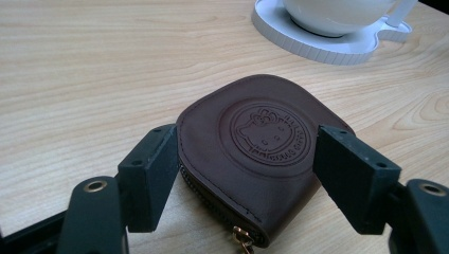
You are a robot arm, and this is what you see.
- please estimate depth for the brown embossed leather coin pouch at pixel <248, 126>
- About 140 millimetres.
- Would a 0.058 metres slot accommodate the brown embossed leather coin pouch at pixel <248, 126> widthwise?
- no
